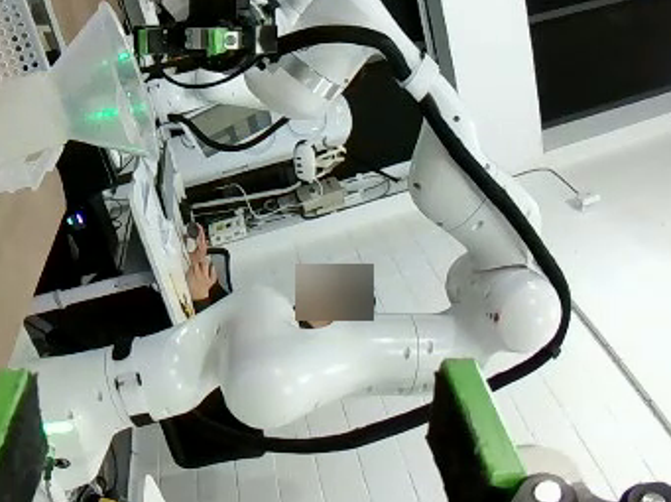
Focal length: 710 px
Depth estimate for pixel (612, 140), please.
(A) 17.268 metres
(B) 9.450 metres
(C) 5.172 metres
(C) 5.172 metres
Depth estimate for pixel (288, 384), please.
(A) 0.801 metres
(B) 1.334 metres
(A) 0.801 metres
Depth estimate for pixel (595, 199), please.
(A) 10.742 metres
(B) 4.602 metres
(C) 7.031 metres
(B) 4.602 metres
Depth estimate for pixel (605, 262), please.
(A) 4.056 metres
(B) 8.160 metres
(A) 4.056 metres
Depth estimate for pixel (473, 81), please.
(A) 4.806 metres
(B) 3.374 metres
(A) 4.806 metres
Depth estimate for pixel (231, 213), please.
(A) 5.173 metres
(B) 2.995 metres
(A) 5.173 metres
